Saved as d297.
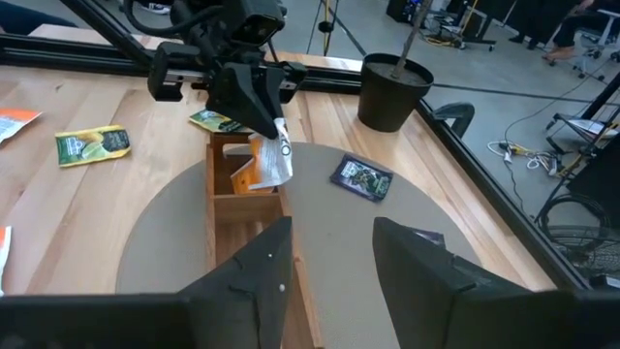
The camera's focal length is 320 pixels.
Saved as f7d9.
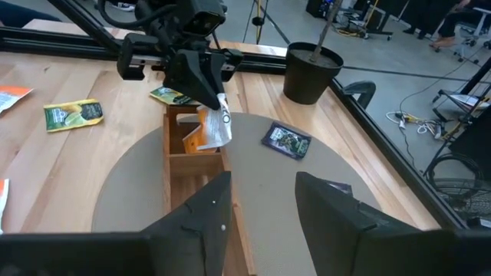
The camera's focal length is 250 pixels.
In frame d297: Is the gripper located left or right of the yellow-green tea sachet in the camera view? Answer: Right
